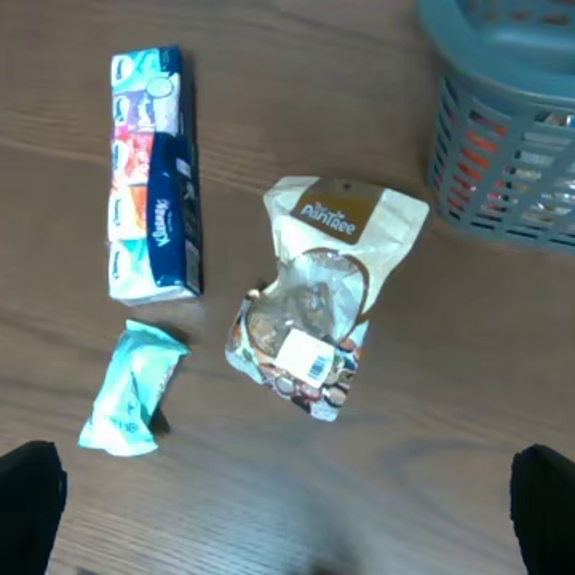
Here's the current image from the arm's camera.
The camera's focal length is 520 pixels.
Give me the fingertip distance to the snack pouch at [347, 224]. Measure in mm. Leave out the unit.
390
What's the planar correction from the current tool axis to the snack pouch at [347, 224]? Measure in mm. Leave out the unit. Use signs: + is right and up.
(56, -83)
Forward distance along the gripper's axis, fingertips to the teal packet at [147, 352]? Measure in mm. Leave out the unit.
317
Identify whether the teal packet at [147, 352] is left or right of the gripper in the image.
left
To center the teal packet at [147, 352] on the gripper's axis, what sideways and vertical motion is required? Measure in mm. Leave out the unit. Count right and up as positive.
(-122, -181)
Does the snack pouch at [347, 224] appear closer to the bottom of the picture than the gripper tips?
no
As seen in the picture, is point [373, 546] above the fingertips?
no
